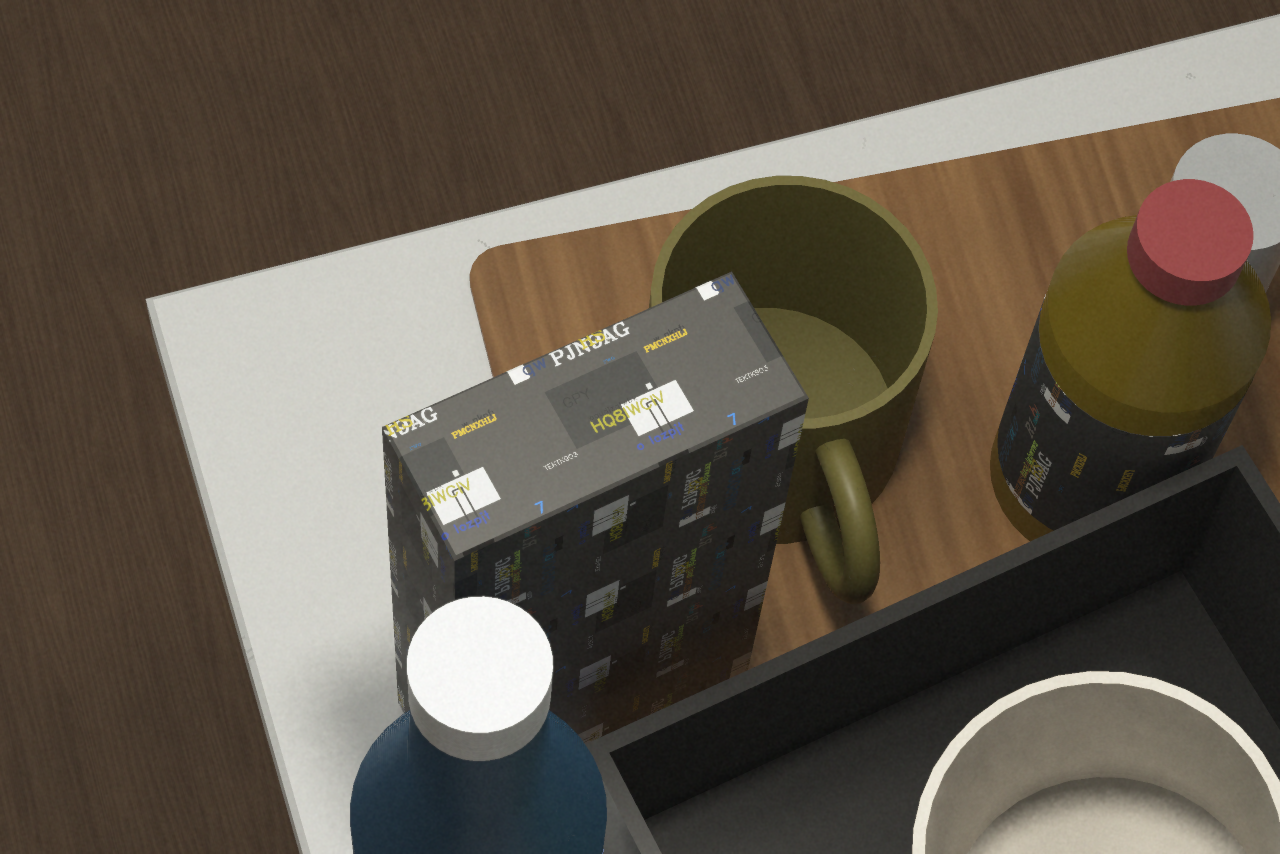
The spot at x=1031, y=310 closer than the bottle at x=1133, y=358?

no

Guess how far the box at x=607, y=502 is from the lens. (Unit: centimetres) Digits only.

70.2

Is it the spot at x=147, y=46 or the spot at x=422, y=285 that's farther from the camera?

spot at x=147, y=46

Please compare the spot at x=1009, y=758 and the spot at x=1099, y=217 and say which is nearer to the camera.

spot at x=1009, y=758

Tell me the distance from the viewpoint to the spot at x=735, y=641. (Unit: centimetres) Digits only.

83.7

Estimate depth: the spot at x=698, y=774. (Unit: centimetres) Digits only.

83.3

Measure how far the spot at x=735, y=641 and the spot at x=147, y=46 are from each other. (Unit: centimetres) Digits only.

117.3

Roughly how far is the box at x=607, y=502 from the bottle at x=1133, y=358 in the actual scene? (Unit: centimetres) Digits only.

16.8

